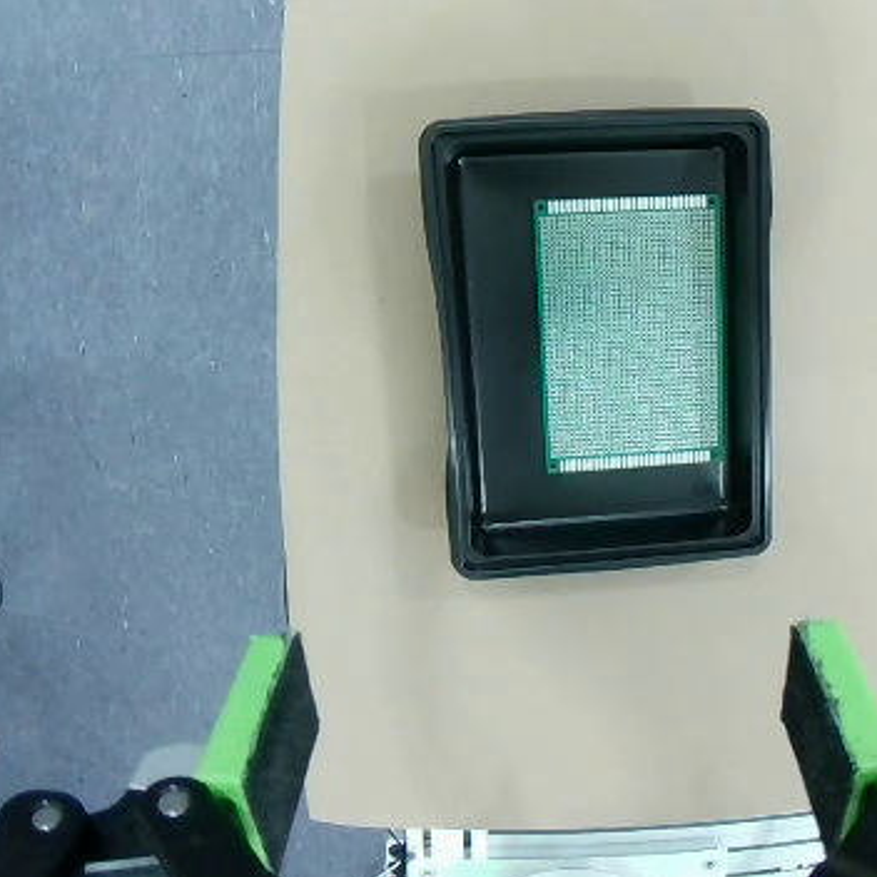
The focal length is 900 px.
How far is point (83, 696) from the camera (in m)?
1.34
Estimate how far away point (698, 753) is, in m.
0.44
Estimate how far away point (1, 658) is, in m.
1.32
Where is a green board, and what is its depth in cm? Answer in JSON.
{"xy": [629, 332], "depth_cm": 38.7}
